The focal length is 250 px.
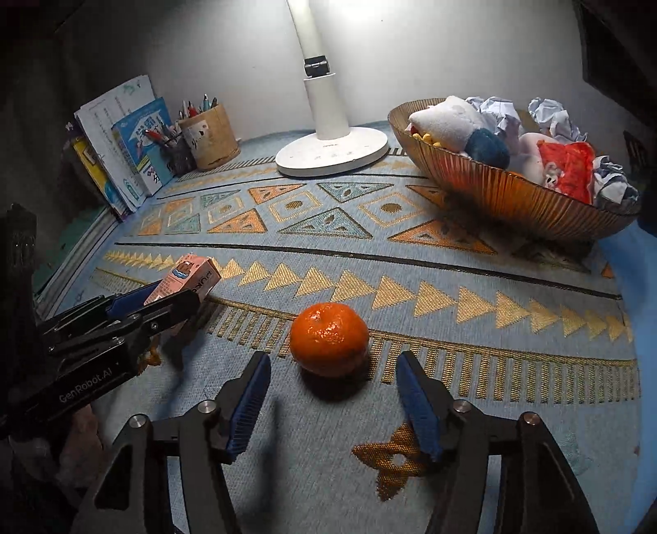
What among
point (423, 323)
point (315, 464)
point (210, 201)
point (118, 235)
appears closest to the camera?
point (315, 464)

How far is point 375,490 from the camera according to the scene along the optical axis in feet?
0.298

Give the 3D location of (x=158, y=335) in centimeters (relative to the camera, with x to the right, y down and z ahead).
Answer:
(-14.8, 3.8, 17.7)

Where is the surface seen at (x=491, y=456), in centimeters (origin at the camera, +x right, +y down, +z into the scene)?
(7.9, 8.2, 8.6)

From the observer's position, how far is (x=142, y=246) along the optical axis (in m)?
0.293

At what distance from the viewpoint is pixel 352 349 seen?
11.4 cm

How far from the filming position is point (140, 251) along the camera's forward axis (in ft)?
0.935

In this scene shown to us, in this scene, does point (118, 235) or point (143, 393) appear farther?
point (118, 235)

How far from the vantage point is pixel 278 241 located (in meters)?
0.216

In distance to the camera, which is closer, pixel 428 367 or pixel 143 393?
pixel 428 367

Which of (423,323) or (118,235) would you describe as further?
(118,235)

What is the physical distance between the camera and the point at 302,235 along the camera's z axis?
0.705 feet

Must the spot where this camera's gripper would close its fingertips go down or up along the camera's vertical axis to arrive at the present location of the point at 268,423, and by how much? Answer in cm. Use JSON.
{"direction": "down", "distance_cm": 3.6}

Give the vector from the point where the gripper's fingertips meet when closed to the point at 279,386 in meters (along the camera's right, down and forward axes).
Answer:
(-0.030, 0.018, 0.006)

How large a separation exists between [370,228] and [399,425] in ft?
0.495

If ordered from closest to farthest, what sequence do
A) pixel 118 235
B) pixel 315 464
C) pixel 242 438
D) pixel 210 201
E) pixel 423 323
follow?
pixel 242 438 → pixel 315 464 → pixel 423 323 → pixel 210 201 → pixel 118 235

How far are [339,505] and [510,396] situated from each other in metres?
0.103

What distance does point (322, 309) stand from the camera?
4.85 inches

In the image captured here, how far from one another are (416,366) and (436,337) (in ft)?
0.140

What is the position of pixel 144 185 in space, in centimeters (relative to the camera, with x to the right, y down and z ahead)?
(-42.4, -23.9, 42.0)

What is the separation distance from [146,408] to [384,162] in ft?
1.142

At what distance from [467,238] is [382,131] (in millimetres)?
274

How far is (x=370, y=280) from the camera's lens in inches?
6.66

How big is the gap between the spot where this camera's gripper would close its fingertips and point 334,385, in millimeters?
14

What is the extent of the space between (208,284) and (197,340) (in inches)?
1.71

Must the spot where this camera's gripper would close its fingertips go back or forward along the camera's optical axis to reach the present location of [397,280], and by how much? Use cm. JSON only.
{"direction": "forward", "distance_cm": 3.5}

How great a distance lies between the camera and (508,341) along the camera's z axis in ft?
0.393
